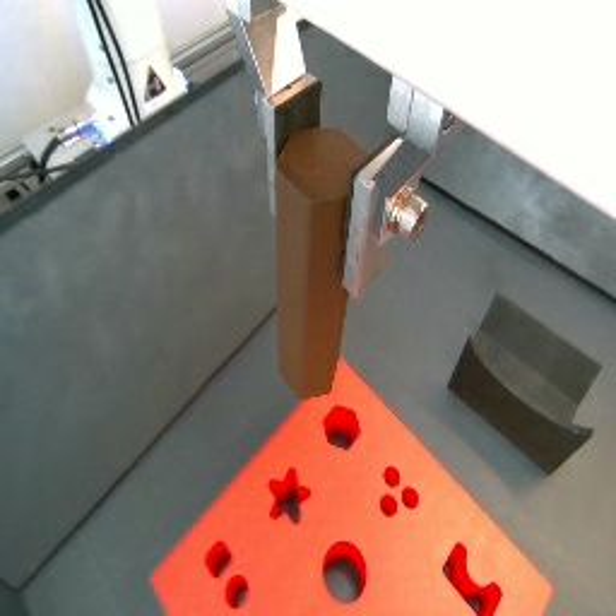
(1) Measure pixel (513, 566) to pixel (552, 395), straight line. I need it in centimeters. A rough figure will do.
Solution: 18 cm
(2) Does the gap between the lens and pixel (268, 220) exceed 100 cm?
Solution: No
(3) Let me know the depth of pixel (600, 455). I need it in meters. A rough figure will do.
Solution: 0.39 m
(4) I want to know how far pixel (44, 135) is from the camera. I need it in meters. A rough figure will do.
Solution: 0.68 m
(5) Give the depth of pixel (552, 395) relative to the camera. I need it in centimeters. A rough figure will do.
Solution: 42 cm
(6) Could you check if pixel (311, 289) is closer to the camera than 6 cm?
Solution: No
